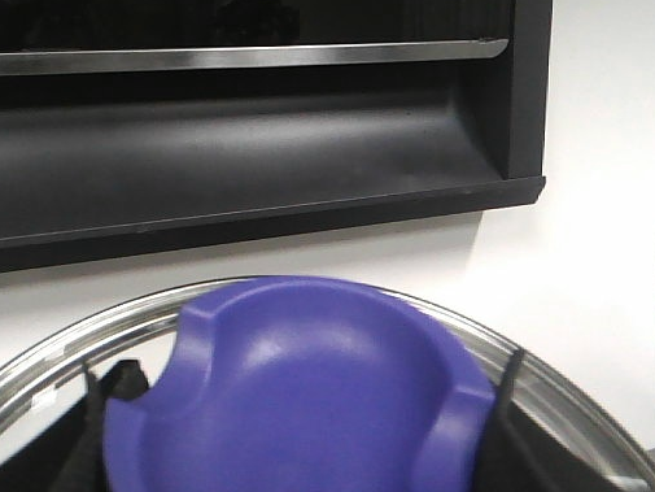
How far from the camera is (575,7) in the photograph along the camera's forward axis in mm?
582

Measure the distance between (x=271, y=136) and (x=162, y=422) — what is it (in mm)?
387

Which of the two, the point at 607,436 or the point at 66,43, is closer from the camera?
the point at 607,436

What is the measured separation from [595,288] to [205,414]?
2.038 ft

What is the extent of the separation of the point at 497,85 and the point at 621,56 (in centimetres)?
18.6

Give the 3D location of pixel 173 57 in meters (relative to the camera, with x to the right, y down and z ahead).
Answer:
(-0.101, -0.123, 0.413)

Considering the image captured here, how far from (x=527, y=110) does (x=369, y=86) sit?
12.4cm

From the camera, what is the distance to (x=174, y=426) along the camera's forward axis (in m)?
0.104

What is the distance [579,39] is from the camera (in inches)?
23.23

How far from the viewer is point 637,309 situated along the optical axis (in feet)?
2.240

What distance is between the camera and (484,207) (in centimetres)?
51.9

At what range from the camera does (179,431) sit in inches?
4.07

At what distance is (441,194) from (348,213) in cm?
7.8

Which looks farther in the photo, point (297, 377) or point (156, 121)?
point (156, 121)

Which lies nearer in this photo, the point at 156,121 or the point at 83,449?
the point at 83,449

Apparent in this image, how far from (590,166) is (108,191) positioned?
0.448 meters

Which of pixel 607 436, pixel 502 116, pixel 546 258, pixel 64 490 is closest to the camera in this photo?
pixel 64 490

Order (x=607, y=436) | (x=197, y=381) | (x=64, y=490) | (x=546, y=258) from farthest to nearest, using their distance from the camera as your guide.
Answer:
(x=546, y=258)
(x=607, y=436)
(x=197, y=381)
(x=64, y=490)

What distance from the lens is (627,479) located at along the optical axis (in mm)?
80

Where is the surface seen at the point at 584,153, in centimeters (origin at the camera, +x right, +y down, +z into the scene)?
(24.3, -8.8, 61.9)

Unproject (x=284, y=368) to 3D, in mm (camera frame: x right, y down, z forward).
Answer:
(-8, 22, 117)

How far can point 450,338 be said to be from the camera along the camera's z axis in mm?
118

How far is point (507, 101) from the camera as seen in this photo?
49.9 centimetres
